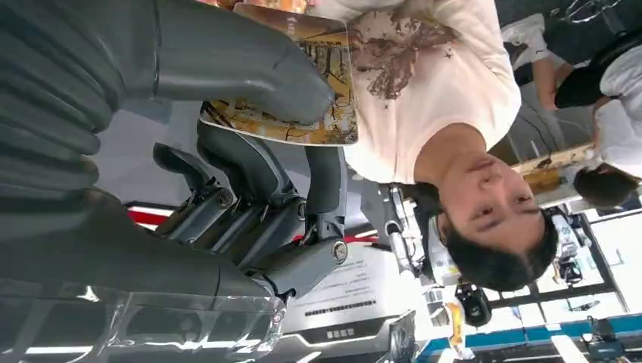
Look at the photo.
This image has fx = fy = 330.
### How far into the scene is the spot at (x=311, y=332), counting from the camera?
Somewhere near 7.28 m.

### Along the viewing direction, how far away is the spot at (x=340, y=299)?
About 7.21 m.

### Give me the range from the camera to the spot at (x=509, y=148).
About 2.19 m.

